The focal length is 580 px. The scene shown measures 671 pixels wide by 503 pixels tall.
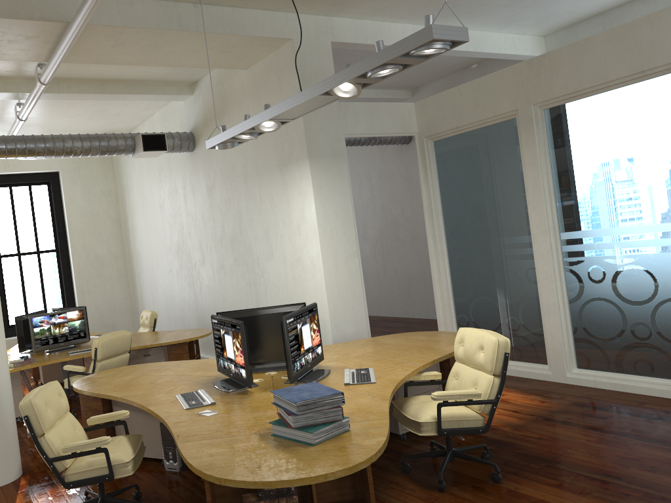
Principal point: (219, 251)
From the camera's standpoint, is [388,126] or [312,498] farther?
[388,126]

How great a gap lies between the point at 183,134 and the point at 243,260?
231 centimetres

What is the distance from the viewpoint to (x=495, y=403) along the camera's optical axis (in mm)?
3978

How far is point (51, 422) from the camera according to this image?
4.06m

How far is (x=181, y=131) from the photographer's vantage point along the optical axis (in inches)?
374

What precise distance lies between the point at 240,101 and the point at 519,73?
3.34 metres

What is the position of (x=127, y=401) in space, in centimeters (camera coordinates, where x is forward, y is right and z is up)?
(472, -75, -121)

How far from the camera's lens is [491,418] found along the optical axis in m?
3.98

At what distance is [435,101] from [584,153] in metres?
1.91

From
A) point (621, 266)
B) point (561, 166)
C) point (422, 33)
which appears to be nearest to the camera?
point (422, 33)

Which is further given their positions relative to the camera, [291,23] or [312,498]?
[291,23]

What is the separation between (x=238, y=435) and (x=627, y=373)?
4.41m

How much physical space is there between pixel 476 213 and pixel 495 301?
3.46 ft

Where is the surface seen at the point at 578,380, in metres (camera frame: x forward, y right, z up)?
(5.97, 3.69, -1.33)

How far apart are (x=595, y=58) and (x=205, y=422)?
16.3ft

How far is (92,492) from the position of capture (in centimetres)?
439

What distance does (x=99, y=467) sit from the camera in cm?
394

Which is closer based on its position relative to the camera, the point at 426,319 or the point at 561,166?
the point at 561,166

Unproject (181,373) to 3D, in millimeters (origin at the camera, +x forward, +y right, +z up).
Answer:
(5471, -360, -1151)

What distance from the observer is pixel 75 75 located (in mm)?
7842

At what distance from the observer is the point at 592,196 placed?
5.73m

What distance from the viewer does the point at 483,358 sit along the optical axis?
4100 mm

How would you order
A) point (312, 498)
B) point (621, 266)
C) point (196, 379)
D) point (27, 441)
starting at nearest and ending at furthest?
point (312, 498)
point (196, 379)
point (621, 266)
point (27, 441)
